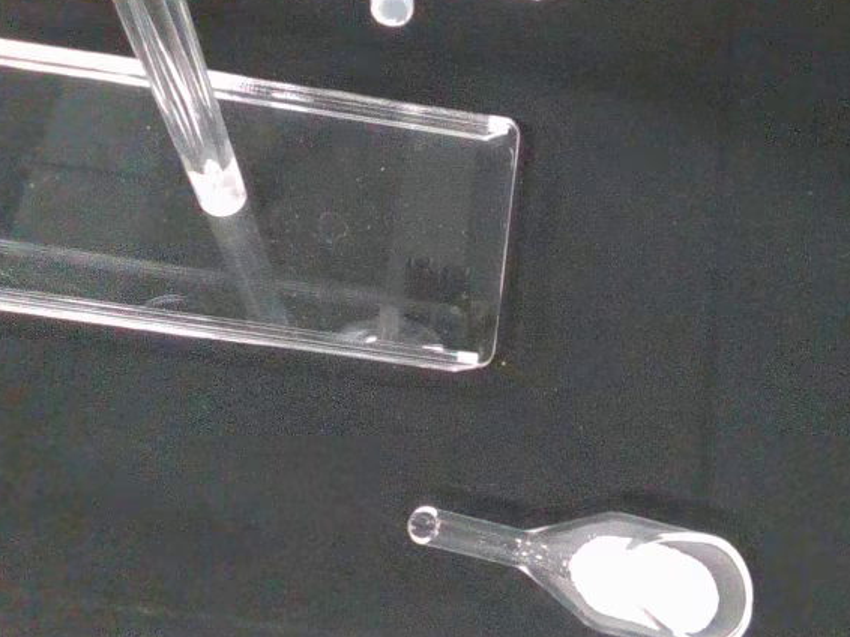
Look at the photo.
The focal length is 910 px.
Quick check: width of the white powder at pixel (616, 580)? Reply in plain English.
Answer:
Approximately 2.4 centimetres.
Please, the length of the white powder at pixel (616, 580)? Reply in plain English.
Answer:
Roughly 4.6 centimetres.
